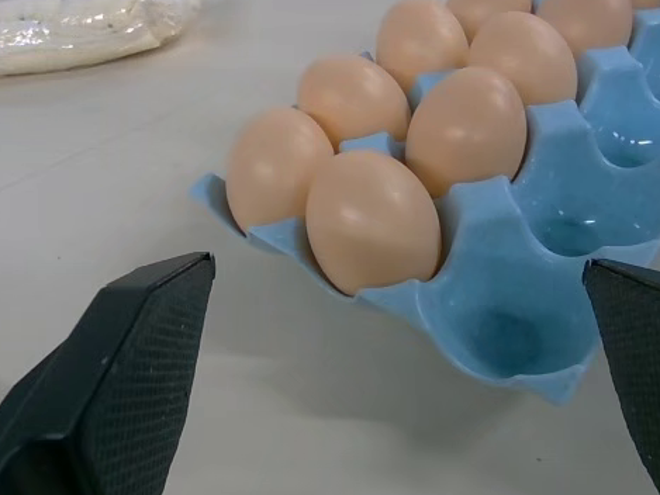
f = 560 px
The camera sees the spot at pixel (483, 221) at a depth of 15 centimetres.
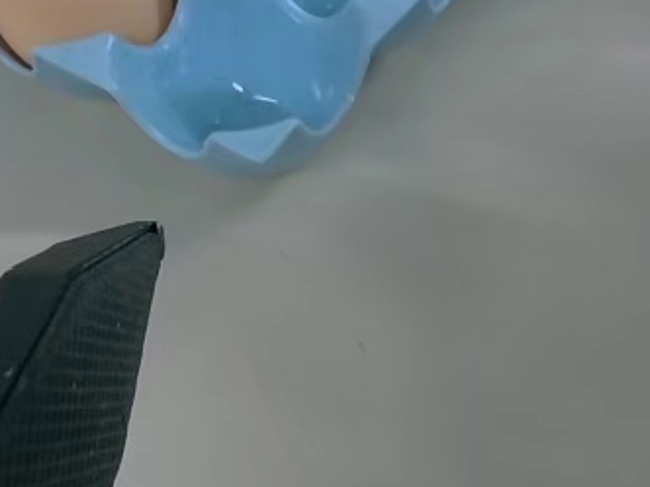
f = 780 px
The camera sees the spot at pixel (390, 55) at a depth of 21 centimetres.
